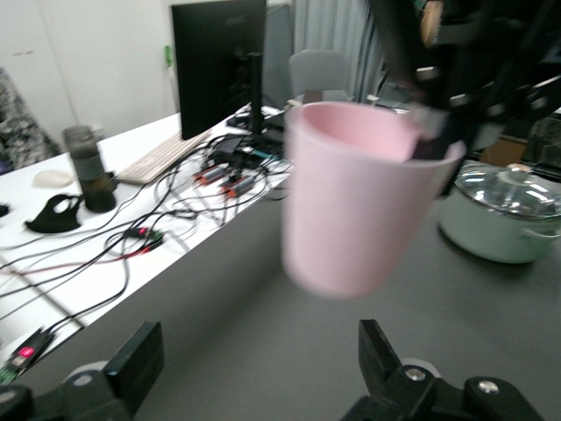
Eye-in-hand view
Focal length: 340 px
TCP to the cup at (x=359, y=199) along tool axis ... 61mm
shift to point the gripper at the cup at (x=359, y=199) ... 60mm to the right, then 67mm up
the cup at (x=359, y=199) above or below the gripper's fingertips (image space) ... above
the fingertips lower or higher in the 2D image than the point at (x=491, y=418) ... higher
